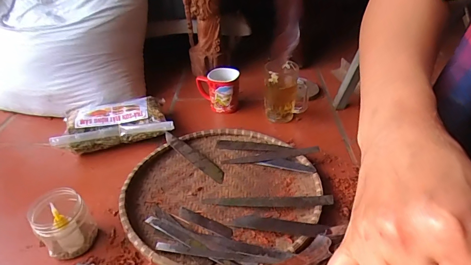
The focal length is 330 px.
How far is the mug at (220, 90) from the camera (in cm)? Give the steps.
Endpoints: (219, 67), (219, 113)
Actual span ≈ 11.5 cm
Apparent span = 113 - 67 = 46 px
Depth = focal length · actual span / apparent span = 330 · 11.5 / 46 = 82.5 cm
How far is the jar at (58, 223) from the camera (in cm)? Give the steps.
Endpoints: (45, 194), (82, 254)
Actual span ≈ 10.7 cm
Apparent span = √((82 - 45)² + (254 - 194)²) = 70 px
Depth = focal length · actual span / apparent span = 330 · 10.7 / 70 = 50.4 cm
